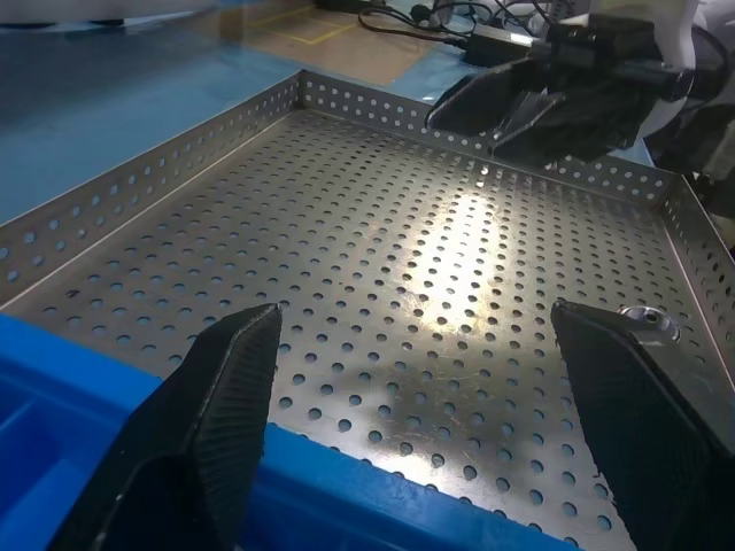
Q1. Estimate the distance between the camera and the surface at <556, 479>. Answer in centimetres. Leave out the unit.
A1. 20.0

Q2. What is the distance between the camera and the surface at <391, 258>, in centimetres? Leave out the unit.
A2. 31.0

Q3. In three-dimensional space, how far apart are the surface at <556, 479> and the surface at <391, 258>, in centimetres? Leave out the unit.
A3. 16.7

